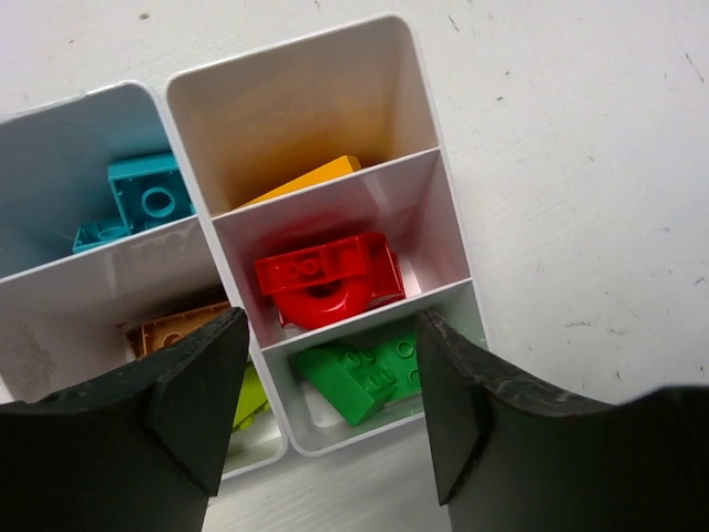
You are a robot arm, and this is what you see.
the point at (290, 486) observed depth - 24.8 centimeters
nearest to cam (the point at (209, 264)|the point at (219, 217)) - the point at (219, 217)
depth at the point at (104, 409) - 6.4 centimeters
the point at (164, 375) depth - 8.7 centimeters
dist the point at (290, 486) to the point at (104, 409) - 21.1 centimeters
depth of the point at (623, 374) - 26.0 centimeters
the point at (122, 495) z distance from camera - 6.9 centimeters
